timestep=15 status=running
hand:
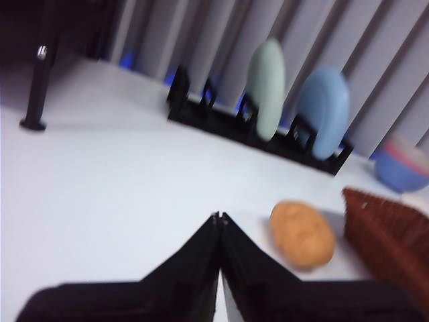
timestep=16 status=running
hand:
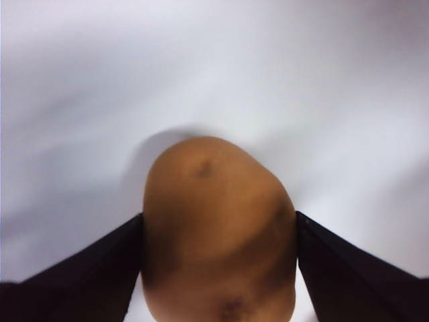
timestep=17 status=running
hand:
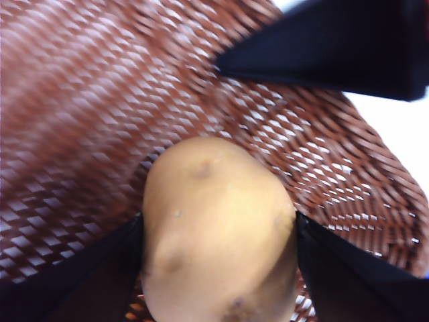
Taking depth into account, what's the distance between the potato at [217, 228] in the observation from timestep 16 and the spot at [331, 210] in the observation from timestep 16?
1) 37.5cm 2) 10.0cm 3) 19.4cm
2

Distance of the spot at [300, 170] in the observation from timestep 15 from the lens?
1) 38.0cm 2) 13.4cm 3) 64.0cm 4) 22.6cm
3

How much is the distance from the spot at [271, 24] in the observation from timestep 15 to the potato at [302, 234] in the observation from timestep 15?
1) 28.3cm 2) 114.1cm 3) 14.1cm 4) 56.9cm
4

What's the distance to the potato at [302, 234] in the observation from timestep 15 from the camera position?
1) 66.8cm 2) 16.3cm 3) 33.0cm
3

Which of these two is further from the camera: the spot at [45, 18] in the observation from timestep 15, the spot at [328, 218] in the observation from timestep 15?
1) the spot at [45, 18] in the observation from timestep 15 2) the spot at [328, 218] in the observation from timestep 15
2

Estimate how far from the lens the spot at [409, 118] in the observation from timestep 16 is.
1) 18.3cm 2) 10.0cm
1

